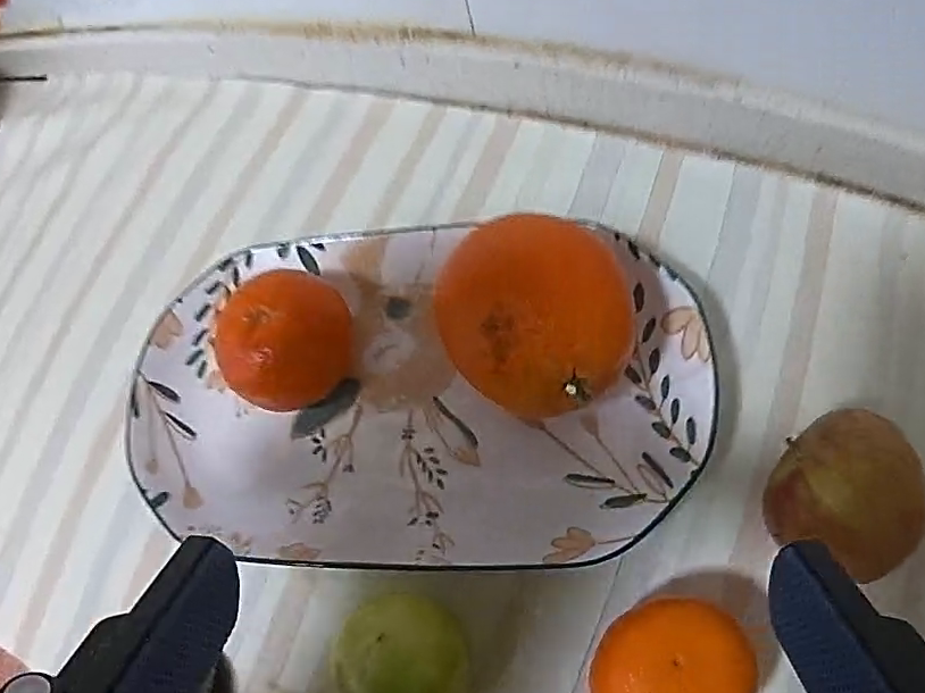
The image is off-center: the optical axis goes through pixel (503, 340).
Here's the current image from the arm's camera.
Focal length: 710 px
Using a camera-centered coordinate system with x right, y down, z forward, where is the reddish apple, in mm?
[121, 49, 222]
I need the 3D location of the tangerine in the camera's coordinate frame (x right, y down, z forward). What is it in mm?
[59, 112, 219]
